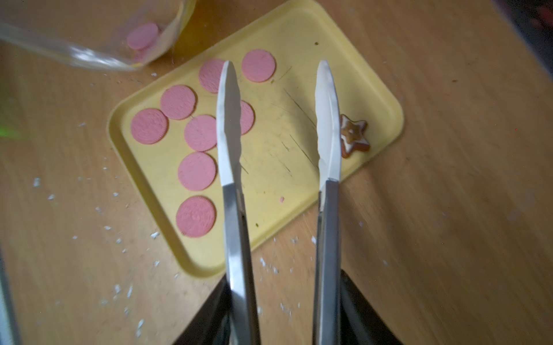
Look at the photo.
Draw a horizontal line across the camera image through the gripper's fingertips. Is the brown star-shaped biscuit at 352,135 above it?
Yes.
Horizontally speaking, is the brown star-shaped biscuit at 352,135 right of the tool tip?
Yes
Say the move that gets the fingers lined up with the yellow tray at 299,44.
Depth aside, aligning with the yellow tray at 299,44 needs a move of 2 centimetres right and 11 centimetres up.
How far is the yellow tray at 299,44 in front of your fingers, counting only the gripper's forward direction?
The axial distance from the jaws to the yellow tray at 299,44 is 24 centimetres.
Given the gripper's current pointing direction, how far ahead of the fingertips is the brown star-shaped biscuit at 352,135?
Only counting the approach direction, the brown star-shaped biscuit at 352,135 is forward of the fingertip plane by 16 centimetres.
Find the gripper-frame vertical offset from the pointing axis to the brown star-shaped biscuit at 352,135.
In the end effector's frame, the brown star-shaped biscuit at 352,135's up/down displacement from the approach line is 2 centimetres up.
